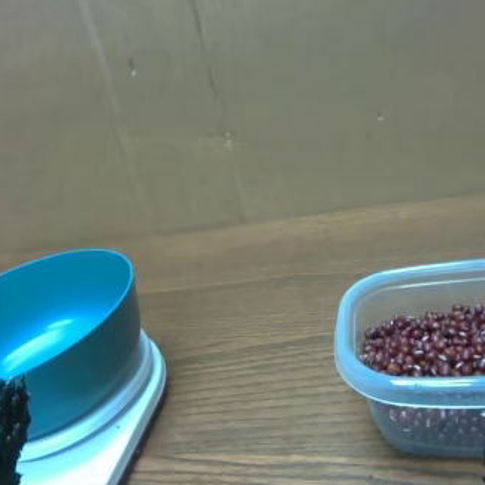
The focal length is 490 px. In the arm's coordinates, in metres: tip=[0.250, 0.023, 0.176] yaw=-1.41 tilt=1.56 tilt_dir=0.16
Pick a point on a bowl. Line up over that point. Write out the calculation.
Bowl: at (42, 324)
Spot straight below the gripper: below the image
Error right in the image ≈ -0.228 m
Error up in the image ≈ 0.269 m
Image right, in the arm's axes = (cos(yaw), sin(yaw)) = (cos(-1.41), sin(-1.41)) = (0.160, -0.987)
Image up, in the arm's axes = (-sin(yaw), cos(yaw)) = (0.987, 0.160)
Move = error right × image right + error up × image up = -0.228 × (0.160, -0.987) + 0.269 × (0.987, 0.160) = (0.229, 0.268) m
New position = tip + move = (0.250, 0.023) + (0.229, 0.268) = (0.479, 0.291) m
Distance to move = √(0.229² + 0.268²) = 0.353 m
Lined up before moving (within 0.02 m)? 0.353 ≥ 0.02, so no
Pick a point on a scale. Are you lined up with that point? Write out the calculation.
Scale: at (76, 461)
Spot straight below the gripper: below the image
Error right in the image ≈ -0.160 m
Error up in the image ≈ 0.143 m
Image right, in the arm's axes = (cos(yaw), sin(yaw)) = (cos(-1.41), sin(-1.41)) = (0.160, -0.987)
Image up, in the arm's axes = (-sin(yaw), cos(yaw)) = (0.987, 0.160)
Move = error right × image right + error up × image up = -0.160 × (0.160, -0.987) + 0.143 × (0.987, 0.160) = (0.116, 0.181) m
New position = tip + move = (0.250, 0.023) + (0.116, 0.181) = (0.366, 0.204) m
Distance to move = √(0.116² + 0.181²) = 0.215 m
Lined up (within 0.02 m)? 0.215 ≥ 0.02, so no
